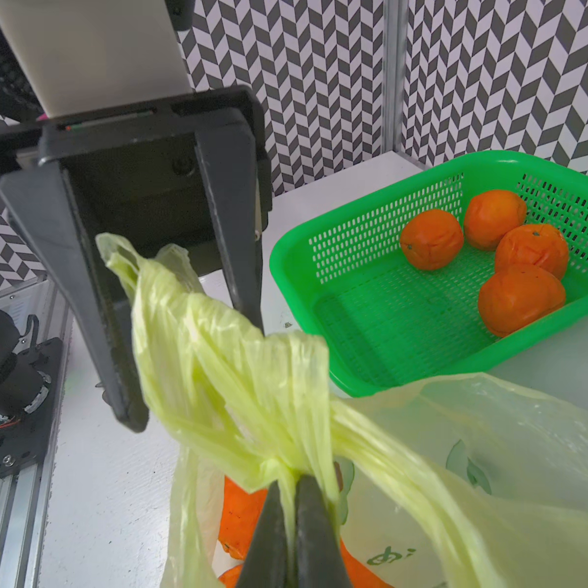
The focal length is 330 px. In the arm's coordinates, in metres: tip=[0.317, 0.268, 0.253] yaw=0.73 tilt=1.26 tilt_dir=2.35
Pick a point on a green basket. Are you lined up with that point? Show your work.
Green basket: pixel (296, 255)
Spot straight below the gripper: (273, 494)
Offset right in the picture ~ 0.007 m
Offset up in the picture ~ 0.333 m
Picture right, in the arm's axes = (cos(yaw), sin(yaw)) = (cos(0.73), sin(0.73)) = (0.745, 0.667)
Picture up, in the arm's axes = (-sin(yaw), cos(yaw)) = (-0.667, 0.745)
Move = offset right * picture right + offset up * picture up = 0.007 * (0.745, 0.667) + 0.333 * (-0.667, 0.745) = (-0.217, 0.253) m
New position = tip + move = (0.317, 0.268) + (-0.217, 0.253) = (0.100, 0.521) m
Distance to move = sqrt((-0.217)**2 + 0.253**2) = 0.333 m
Lined up (within 0.02 m)? 0.333 >= 0.02, so no
